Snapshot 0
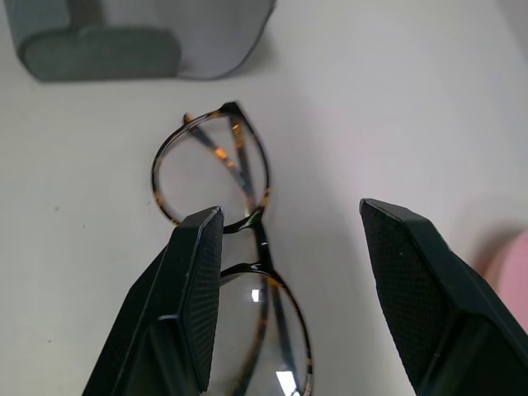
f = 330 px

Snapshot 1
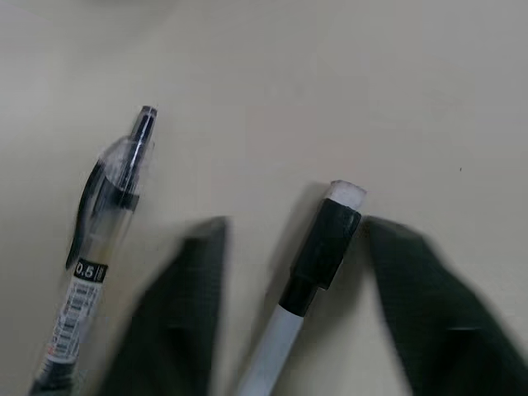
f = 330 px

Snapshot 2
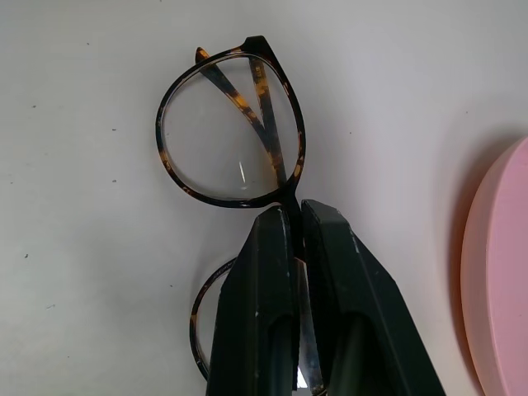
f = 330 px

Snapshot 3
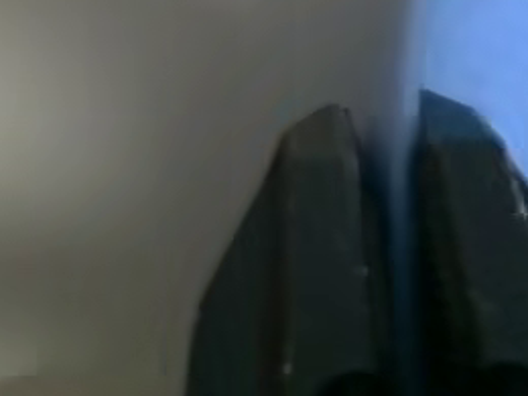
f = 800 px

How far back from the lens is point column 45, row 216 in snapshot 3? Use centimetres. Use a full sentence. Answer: From where the picture was taken, point column 45, row 216 in snapshot 3 is about 11.0 cm away.
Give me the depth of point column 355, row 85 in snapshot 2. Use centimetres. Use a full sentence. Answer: The estimated depth of point column 355, row 85 in snapshot 2 from the camera is 15.3 cm.
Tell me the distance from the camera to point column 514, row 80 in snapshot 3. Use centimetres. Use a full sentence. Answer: The scene depth at point column 514, row 80 in snapshot 3 is 12.4 cm.
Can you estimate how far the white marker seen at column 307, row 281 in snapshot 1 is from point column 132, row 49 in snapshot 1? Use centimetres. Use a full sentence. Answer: From point column 132, row 49 in snapshot 1 to the white marker seen at column 307, row 281 in snapshot 1 it is 8.3 cm.
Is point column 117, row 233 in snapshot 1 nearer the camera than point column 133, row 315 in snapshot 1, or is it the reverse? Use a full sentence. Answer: From the camera's viewpoint, the closer of point column 117, row 233 in snapshot 1 and point column 133, row 315 in snapshot 1 is point column 133, row 315 in snapshot 1.
